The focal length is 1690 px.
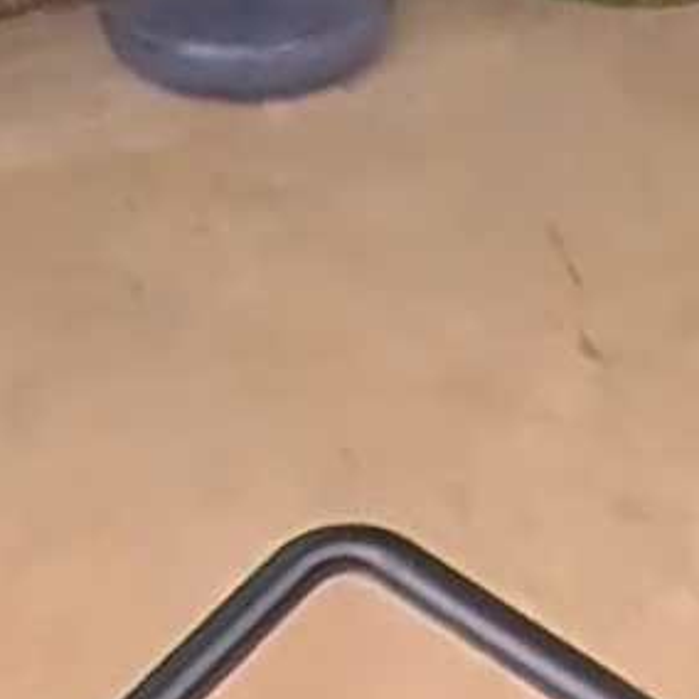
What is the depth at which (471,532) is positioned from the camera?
101.5cm

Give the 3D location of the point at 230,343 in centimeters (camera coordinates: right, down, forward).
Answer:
(-7.8, -0.4, 109.9)

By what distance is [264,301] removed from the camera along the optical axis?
1.133 meters

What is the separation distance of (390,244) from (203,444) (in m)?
0.232

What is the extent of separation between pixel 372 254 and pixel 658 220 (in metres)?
0.209

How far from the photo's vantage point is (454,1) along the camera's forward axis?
140.6 cm

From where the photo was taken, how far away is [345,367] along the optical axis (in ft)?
3.580

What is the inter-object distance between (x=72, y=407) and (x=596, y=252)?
1.274 feet

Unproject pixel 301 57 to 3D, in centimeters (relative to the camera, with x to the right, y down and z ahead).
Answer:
(-3.8, -23.2, 133.1)

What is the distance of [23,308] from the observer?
1116mm

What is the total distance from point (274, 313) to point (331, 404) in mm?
89

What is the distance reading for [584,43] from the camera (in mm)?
1375

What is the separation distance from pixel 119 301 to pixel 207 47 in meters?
0.283

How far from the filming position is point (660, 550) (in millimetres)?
989

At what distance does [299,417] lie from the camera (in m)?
1.056

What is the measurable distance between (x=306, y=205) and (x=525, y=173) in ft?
0.542

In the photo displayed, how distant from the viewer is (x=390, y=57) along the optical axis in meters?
1.368

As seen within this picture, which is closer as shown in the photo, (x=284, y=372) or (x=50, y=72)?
(x=284, y=372)

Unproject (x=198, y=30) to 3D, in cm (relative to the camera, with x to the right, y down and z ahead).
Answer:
(-12.0, -25.2, 132.0)
